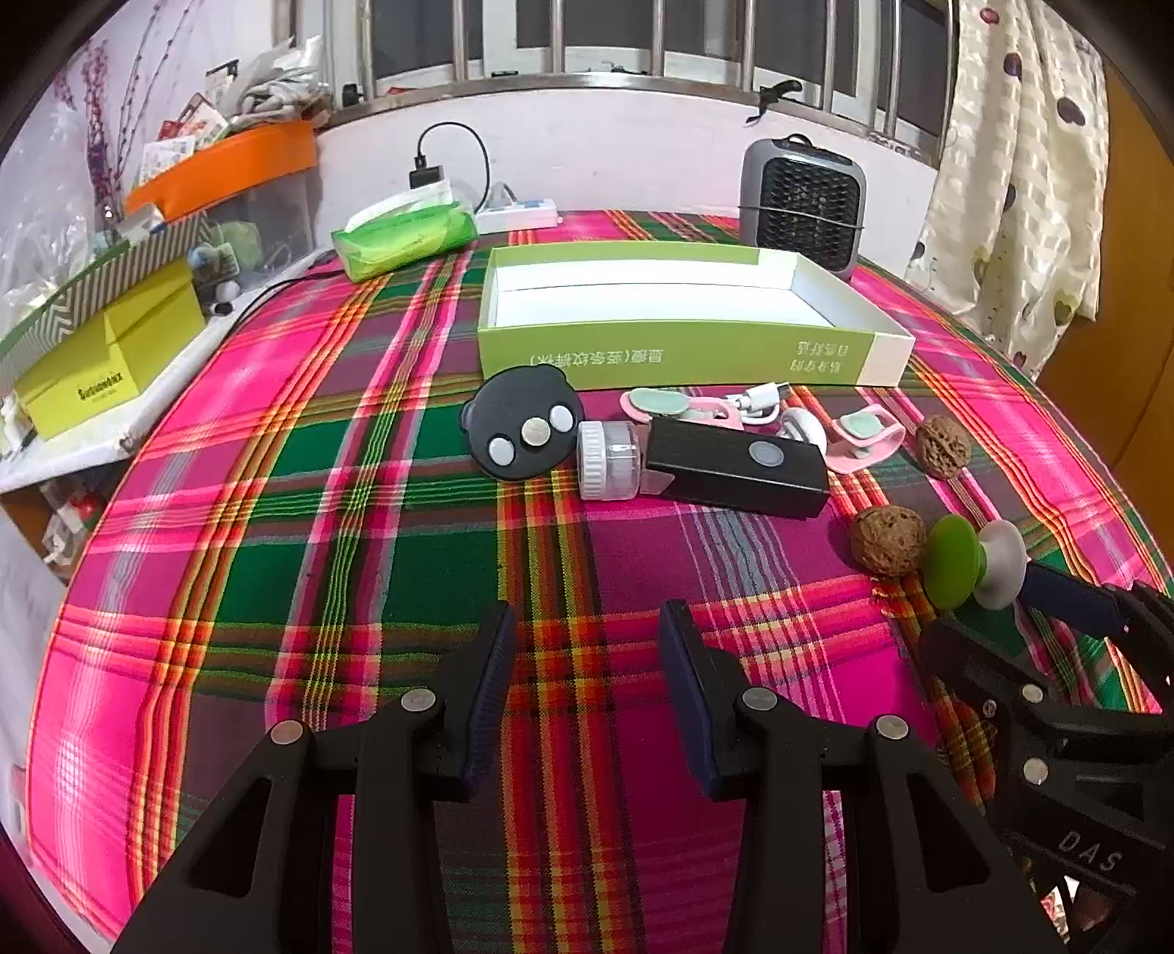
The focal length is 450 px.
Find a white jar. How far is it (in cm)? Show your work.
Location: (608, 459)
Opposite edges: (609, 421), (609, 501)
Apparent size = 501 - 421 = 80 px
Physical size ≈ 2.6 cm
Distance from the camera = focal length * physical size / apparent size = 450 * 2.6 / 80 = 14.6 cm
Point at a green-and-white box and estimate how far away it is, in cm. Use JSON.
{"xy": [682, 352], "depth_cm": 19.4}
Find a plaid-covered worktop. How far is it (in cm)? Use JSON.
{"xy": [330, 557], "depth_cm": 14.2}
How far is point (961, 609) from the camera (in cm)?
12.1
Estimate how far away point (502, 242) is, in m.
0.41
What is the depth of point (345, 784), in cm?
6.0
